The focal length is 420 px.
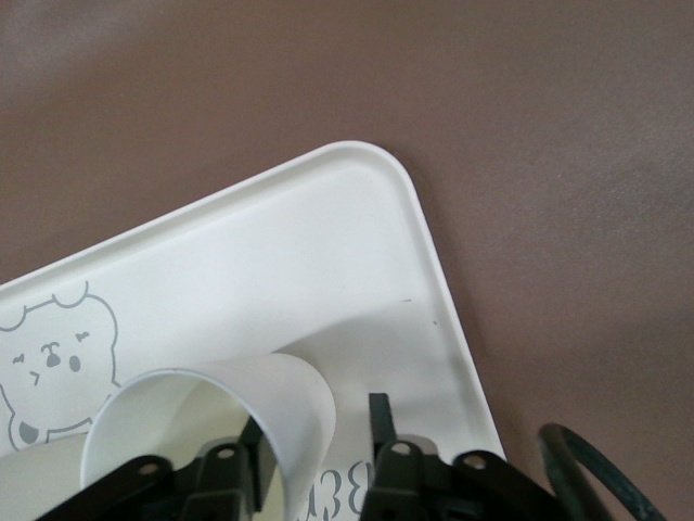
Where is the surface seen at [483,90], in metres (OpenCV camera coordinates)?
(0.062, -0.080, 0.194)

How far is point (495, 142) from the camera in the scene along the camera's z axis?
0.631 feet

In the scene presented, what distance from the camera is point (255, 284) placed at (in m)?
0.220

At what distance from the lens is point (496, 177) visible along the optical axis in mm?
192

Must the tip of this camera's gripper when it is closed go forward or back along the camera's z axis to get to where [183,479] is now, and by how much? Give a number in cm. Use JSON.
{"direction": "back", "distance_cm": 5.2}

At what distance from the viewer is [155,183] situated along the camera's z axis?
24.0 centimetres

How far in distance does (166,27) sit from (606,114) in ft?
0.775

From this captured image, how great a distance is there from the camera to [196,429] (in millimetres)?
182

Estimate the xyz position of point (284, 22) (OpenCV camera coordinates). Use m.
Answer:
(-0.034, -0.127, 0.221)

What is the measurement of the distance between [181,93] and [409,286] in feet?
0.550

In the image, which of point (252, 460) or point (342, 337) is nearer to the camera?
point (252, 460)

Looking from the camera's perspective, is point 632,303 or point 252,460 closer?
point 252,460

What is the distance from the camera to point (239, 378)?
0.470ft

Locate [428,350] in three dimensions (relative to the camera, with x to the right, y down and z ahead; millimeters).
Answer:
(37, 41, 196)

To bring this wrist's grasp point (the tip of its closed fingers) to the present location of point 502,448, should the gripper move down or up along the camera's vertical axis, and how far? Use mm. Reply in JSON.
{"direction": "down", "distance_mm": 23}

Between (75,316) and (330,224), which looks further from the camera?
(75,316)

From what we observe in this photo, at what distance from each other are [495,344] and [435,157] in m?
0.091

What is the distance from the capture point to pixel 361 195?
20.6 cm

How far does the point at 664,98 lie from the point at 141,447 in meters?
0.255

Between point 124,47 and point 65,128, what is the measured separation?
62 mm

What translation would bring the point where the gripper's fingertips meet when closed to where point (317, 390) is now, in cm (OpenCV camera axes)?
(-0.4, -0.1, 2.8)

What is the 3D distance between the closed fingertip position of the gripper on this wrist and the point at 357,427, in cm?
4.8

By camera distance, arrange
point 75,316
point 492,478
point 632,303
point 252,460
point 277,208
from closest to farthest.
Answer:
point 492,478 → point 252,460 → point 632,303 → point 277,208 → point 75,316

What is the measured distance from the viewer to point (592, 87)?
182 millimetres

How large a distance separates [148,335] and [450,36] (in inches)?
8.85

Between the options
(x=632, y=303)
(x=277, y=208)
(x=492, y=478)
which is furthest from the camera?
(x=277, y=208)

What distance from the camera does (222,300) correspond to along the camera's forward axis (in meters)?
0.225
